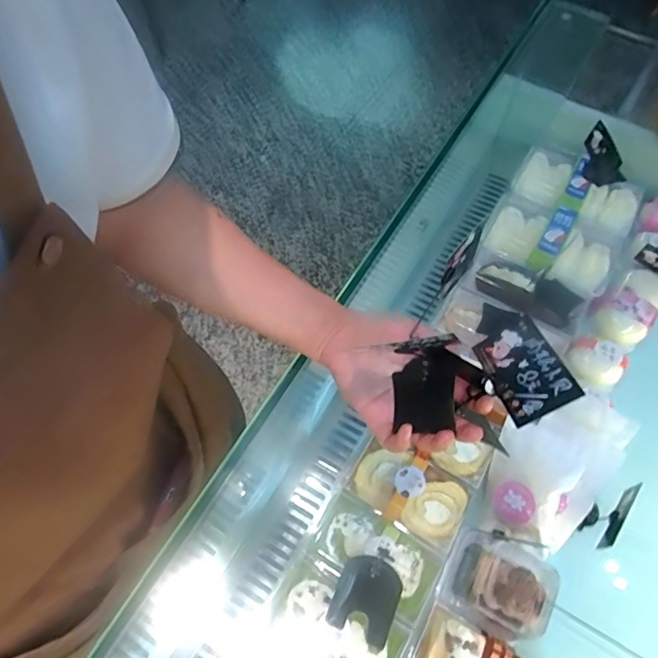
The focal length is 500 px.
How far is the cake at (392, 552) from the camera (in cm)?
59.2
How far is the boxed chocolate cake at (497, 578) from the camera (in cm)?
57.6
